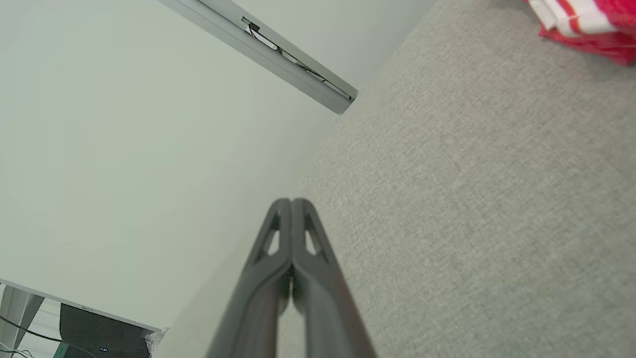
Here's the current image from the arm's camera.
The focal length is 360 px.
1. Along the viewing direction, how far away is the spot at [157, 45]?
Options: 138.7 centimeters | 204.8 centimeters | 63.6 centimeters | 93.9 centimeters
63.6 centimeters
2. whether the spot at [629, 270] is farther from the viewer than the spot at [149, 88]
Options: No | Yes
No
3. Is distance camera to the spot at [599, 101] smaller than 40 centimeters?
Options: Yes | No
Yes
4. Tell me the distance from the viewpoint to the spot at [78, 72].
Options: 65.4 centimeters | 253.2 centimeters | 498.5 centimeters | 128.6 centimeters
65.4 centimeters
